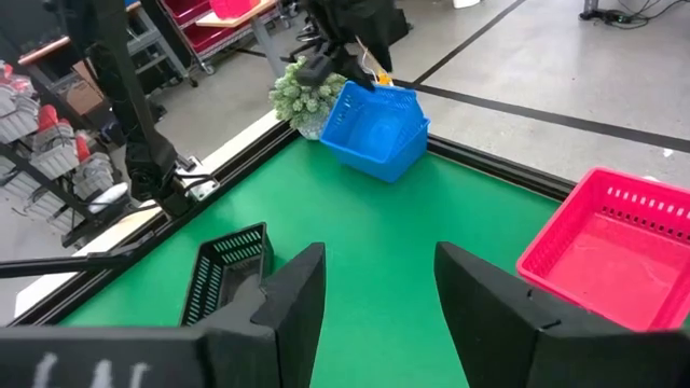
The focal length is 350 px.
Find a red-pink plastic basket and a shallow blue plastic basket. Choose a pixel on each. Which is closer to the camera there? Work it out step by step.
Red-pink plastic basket: pixel (607, 254), depth ≈ 35.3 cm
Shallow blue plastic basket: pixel (377, 124), depth ≈ 61.9 cm
Comparison: 35.3 < 61.9
Closer to the camera: red-pink plastic basket
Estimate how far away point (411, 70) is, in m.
2.562
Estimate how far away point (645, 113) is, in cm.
152.9
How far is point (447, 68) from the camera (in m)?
2.399
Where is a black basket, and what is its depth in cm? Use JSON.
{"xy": [235, 257], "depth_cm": 53.0}
